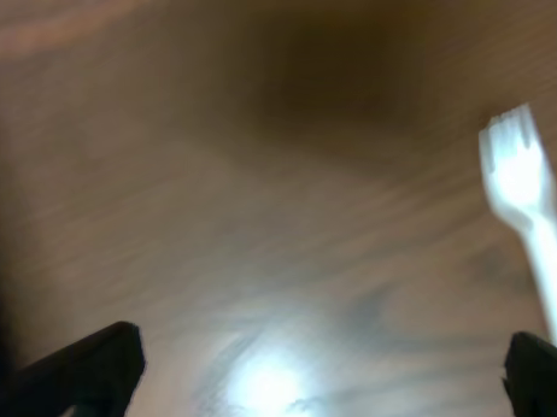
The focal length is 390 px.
To reach the white fork at <529, 205>, the hand has to go right.
The forward distance from the fingertips along the gripper's axis to the white fork at <529, 205> is 12.3 centimeters.
